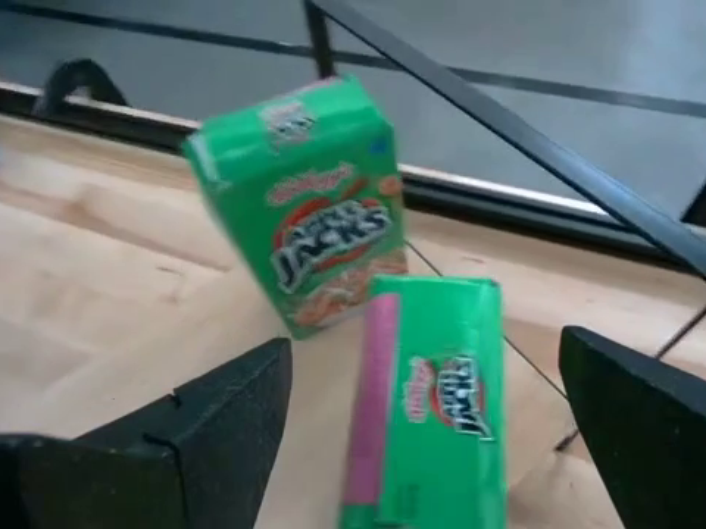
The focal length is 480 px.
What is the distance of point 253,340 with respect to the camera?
0.274 metres

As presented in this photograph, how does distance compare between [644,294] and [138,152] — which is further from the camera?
[138,152]

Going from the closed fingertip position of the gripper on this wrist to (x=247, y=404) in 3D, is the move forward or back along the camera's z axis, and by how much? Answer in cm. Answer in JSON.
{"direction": "back", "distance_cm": 2.7}

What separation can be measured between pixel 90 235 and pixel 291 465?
27.0 centimetres

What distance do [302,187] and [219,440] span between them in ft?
0.421

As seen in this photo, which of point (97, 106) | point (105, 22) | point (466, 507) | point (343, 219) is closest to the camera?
point (466, 507)

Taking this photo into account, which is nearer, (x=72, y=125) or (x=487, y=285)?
(x=487, y=285)

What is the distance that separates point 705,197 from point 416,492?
0.366 m

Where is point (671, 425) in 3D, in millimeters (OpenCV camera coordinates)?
(47, 24, 68)

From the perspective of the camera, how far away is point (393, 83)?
183.1 cm

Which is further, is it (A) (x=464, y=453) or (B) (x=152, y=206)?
(B) (x=152, y=206)

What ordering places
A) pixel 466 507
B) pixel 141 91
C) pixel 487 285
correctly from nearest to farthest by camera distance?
pixel 466 507, pixel 487 285, pixel 141 91

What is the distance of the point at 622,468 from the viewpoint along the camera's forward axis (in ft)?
0.263

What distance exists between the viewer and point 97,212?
0.409 metres

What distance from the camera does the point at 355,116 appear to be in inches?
7.19

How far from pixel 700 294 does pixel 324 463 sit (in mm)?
258

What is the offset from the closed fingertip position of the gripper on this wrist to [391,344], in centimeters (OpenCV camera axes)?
(-0.7, 0.2, 1.9)

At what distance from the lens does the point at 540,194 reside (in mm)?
337

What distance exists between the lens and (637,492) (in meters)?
0.076

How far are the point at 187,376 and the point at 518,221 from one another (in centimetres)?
23.4

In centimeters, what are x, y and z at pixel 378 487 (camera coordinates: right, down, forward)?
(0.6, 5.0, 10.8)

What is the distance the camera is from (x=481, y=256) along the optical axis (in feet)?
1.096

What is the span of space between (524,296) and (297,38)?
2.064 m

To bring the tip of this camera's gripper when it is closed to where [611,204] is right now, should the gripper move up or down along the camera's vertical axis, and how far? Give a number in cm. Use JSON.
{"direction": "up", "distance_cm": 3.6}

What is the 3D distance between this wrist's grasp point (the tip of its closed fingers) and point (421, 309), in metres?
0.024

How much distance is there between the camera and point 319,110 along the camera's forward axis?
183 mm

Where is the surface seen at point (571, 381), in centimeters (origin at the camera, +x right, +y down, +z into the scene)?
(4.6, 2.5, 9.8)
